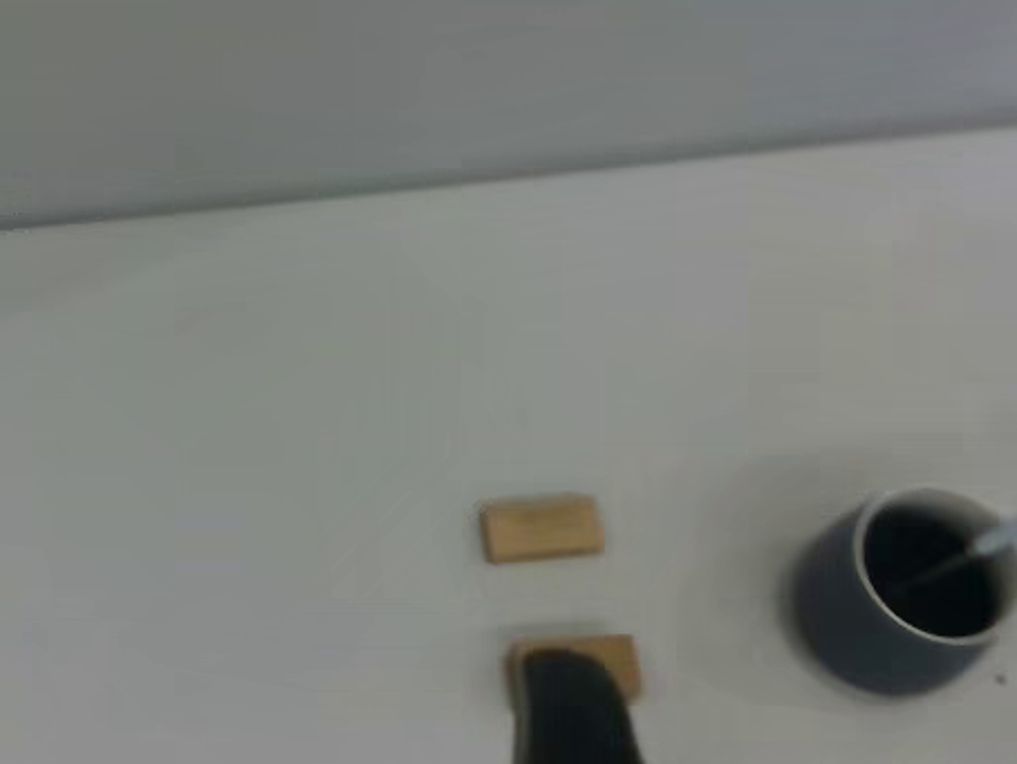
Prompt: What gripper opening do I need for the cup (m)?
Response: Around 0.111 metres across.

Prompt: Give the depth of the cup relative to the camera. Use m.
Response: About 0.641 metres.

